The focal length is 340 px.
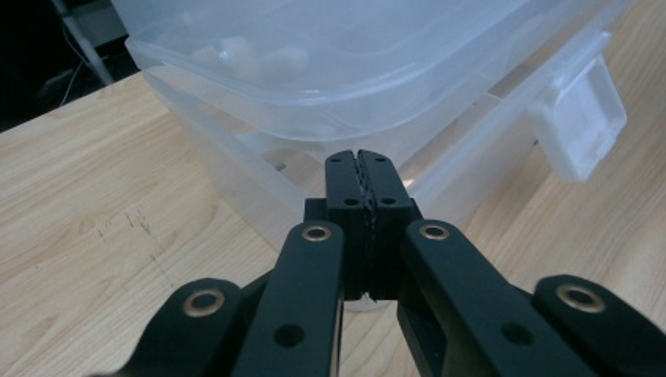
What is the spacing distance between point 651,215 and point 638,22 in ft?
0.989

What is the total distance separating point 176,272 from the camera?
0.727 ft

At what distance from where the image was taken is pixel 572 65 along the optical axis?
0.174 metres

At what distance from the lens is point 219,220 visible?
0.811 feet

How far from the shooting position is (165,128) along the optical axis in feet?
1.059

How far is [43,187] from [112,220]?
84 millimetres

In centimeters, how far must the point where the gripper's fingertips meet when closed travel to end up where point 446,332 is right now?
5.8

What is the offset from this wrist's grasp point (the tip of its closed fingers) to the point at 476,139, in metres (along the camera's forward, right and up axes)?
(0.032, 0.051, 0.023)

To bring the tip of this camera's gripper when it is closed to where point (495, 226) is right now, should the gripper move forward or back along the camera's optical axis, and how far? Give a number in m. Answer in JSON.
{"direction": "forward", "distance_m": 0.116}

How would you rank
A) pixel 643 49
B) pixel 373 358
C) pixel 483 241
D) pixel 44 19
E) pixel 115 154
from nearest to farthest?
pixel 373 358 → pixel 483 241 → pixel 115 154 → pixel 643 49 → pixel 44 19

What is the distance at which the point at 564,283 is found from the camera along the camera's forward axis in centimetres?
6.1

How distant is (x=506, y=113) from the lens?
0.505 feet

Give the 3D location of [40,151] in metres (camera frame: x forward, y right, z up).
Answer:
(0.312, -0.271, 0.034)

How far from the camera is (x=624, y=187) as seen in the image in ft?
0.790

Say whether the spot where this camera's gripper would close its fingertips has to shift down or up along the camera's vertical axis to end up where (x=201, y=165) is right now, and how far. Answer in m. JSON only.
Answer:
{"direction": "up", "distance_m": 0.021}

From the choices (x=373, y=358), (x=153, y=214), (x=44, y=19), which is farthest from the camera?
(x=44, y=19)

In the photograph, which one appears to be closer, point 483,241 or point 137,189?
point 483,241

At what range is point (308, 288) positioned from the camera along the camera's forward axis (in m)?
0.062

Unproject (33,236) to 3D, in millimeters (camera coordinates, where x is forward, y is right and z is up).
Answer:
(249, -220, -35)

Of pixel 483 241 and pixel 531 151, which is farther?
pixel 531 151

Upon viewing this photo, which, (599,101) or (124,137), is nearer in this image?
(599,101)

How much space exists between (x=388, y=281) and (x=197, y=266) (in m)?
0.171

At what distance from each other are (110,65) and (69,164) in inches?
70.25

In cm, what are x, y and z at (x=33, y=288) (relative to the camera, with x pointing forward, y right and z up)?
(22.1, -19.6, -6.5)

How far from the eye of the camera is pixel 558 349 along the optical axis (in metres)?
0.047

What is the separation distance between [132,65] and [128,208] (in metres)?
1.790

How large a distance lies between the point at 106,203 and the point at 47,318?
0.293 ft
